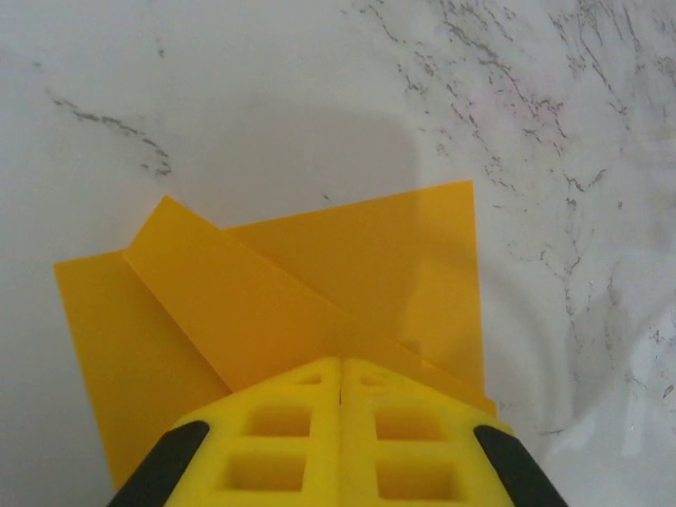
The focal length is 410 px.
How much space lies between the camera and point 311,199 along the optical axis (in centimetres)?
8.6

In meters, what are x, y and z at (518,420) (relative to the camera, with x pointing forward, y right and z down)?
(0.141, 0.062, 0.058)

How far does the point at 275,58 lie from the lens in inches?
3.10

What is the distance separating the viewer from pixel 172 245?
71 millimetres

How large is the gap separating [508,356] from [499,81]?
8.4cm

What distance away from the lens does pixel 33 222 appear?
0.060 meters

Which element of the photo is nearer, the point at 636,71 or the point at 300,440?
the point at 300,440

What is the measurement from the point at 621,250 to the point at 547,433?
0.083 metres

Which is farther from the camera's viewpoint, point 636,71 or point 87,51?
point 636,71

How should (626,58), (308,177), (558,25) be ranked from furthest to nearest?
(626,58) > (558,25) > (308,177)

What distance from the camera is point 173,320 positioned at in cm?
7.3

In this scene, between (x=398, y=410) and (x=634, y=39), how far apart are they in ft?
0.582

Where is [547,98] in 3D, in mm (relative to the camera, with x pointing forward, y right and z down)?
(131, 67, -49)

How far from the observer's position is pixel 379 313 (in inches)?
3.93

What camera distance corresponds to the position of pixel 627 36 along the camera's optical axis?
15.7 cm

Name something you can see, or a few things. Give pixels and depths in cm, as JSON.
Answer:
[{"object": "paper", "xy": [317, 275], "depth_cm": 8.9}]

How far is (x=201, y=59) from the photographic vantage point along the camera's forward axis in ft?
0.234

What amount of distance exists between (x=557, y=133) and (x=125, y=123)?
0.130 metres
